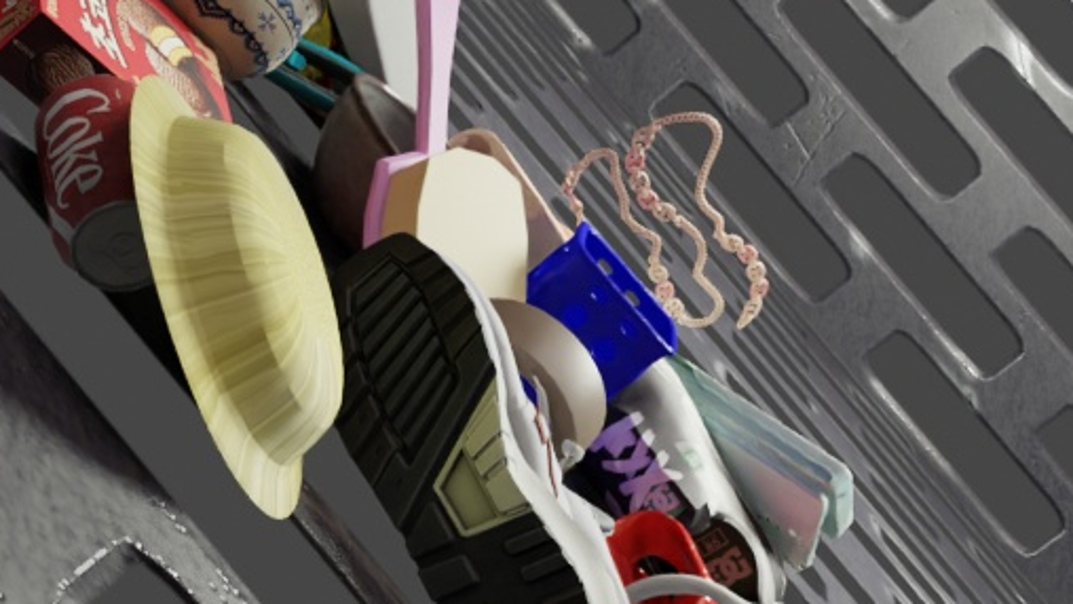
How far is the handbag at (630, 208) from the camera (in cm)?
132.7
